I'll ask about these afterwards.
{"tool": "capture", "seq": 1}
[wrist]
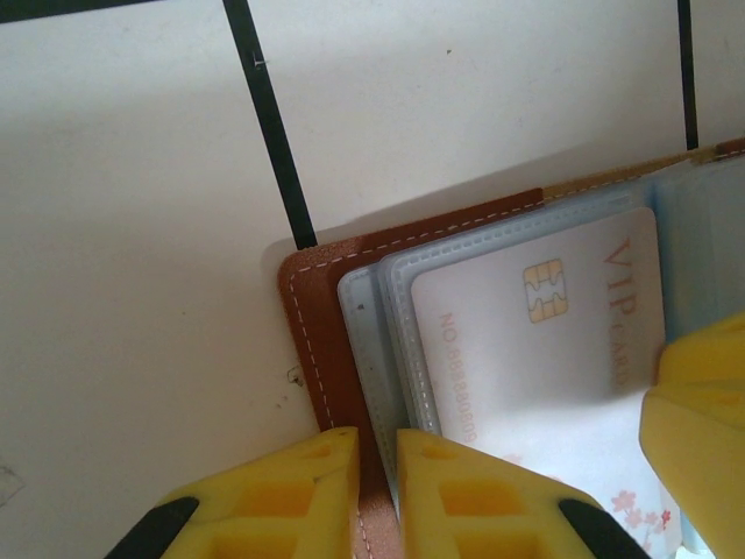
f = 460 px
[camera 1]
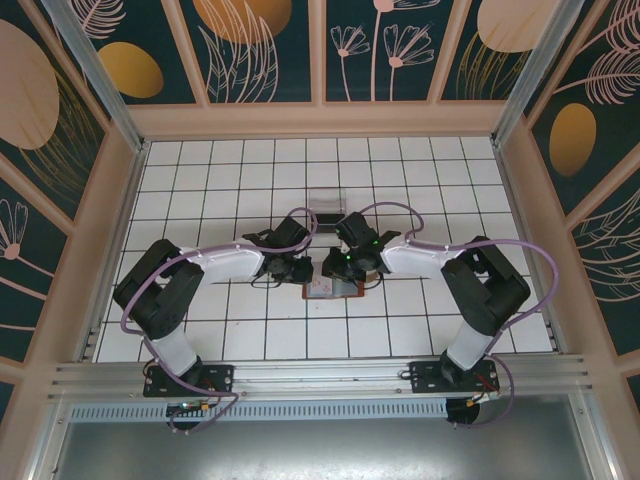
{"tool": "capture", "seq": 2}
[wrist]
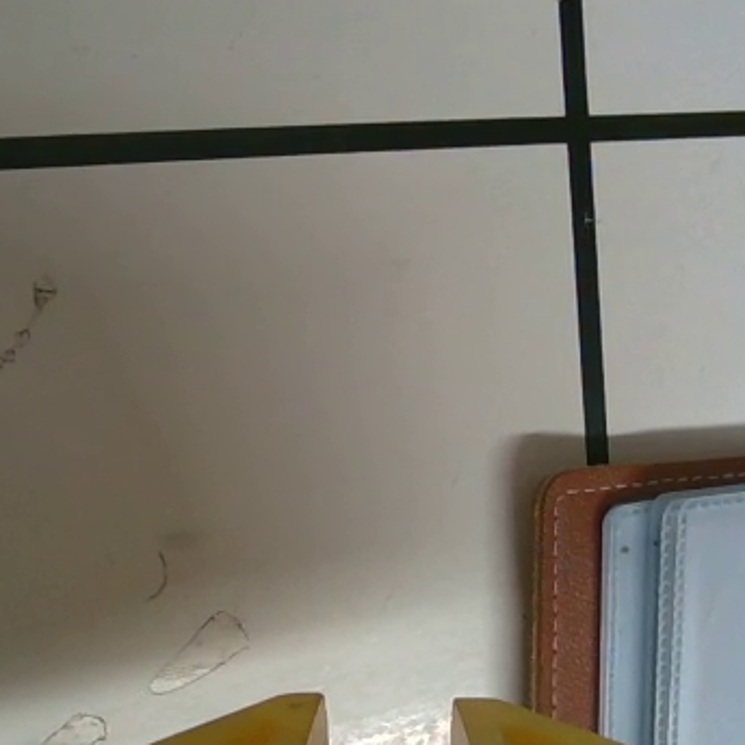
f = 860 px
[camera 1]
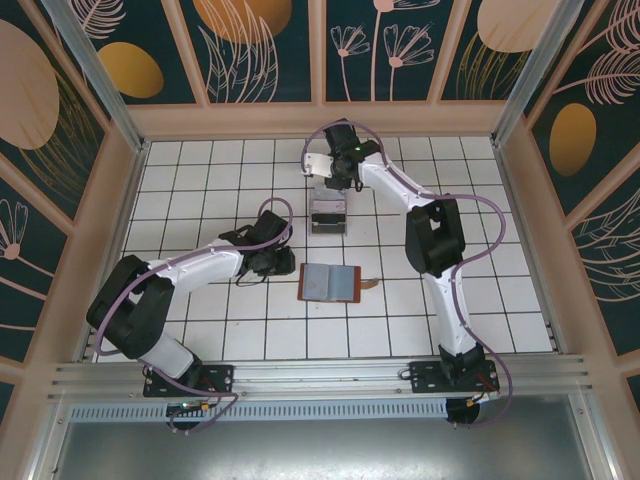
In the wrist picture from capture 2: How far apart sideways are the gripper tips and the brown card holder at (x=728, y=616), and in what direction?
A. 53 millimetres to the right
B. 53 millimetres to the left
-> A.
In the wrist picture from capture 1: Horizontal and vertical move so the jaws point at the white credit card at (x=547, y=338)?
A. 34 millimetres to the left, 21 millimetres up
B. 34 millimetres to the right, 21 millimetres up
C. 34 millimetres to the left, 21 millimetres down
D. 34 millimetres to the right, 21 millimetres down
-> B.
